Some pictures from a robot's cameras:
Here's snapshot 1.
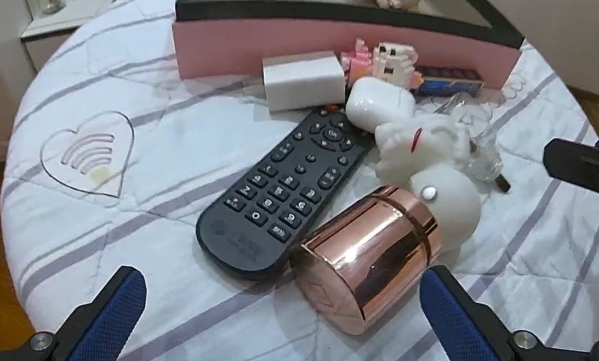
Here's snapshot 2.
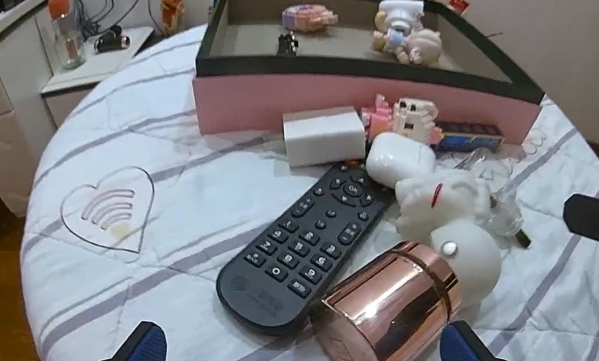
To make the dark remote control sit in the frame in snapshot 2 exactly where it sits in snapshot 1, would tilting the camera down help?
yes
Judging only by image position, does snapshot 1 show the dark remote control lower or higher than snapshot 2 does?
higher
